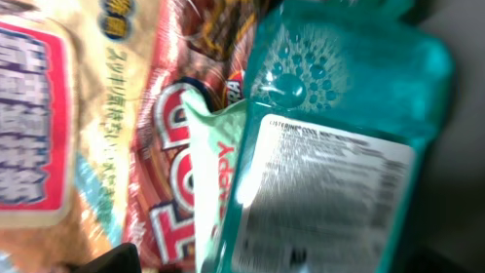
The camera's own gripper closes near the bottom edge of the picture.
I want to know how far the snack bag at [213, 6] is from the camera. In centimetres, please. Estimated at 12.5 centimeters.
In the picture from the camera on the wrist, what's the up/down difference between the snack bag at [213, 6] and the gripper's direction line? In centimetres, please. It's 6.9 centimeters up.
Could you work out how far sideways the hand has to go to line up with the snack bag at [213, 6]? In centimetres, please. Looks like 2.2 centimeters left.
